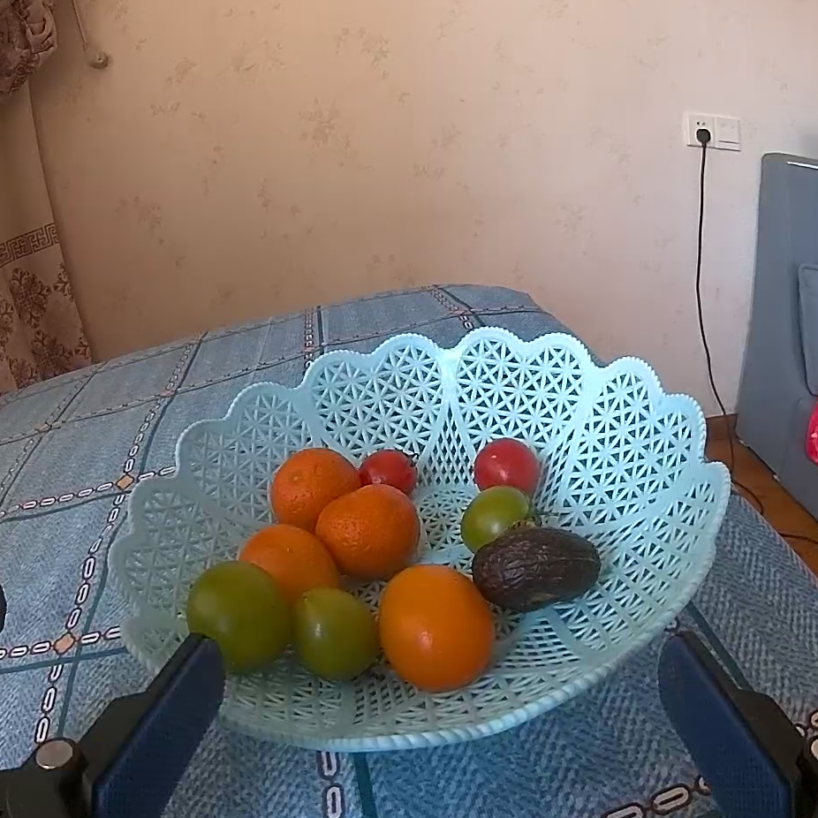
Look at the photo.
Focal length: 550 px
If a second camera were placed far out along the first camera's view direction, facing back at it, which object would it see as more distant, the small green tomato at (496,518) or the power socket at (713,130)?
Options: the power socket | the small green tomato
the small green tomato
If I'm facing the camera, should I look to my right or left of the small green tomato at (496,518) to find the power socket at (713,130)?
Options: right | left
left
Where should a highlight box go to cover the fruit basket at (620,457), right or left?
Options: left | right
right
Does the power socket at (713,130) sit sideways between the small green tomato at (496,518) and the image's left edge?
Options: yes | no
no
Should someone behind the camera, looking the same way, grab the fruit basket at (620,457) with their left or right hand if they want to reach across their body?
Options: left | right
left
